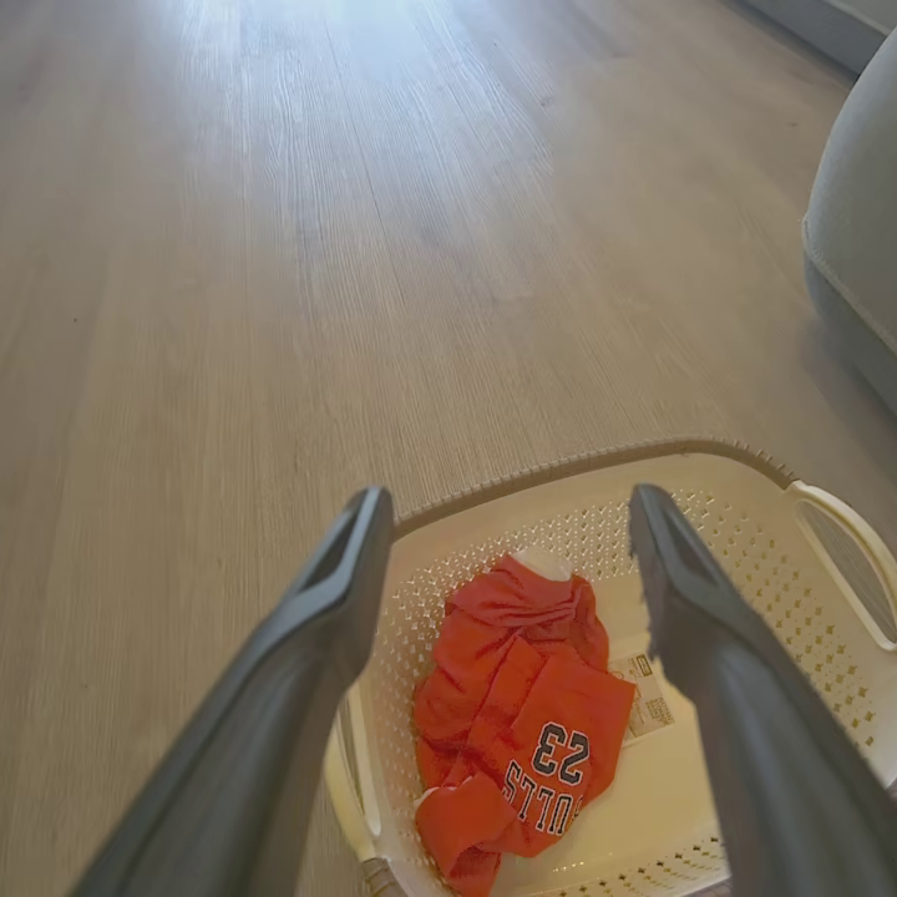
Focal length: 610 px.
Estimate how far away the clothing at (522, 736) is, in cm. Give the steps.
True span ≈ 13.8 cm
Edges: (415, 706), (615, 763)
Span in the image = sqrt((615 - 415)^2 + (763 - 706)^2) = 208 px
Distance from the camera = focal length * true span / span in the image = 610 * 13.8 / 208 = 40.5 cm
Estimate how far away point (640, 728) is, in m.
0.426
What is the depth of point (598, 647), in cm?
44.9
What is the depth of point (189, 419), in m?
0.636
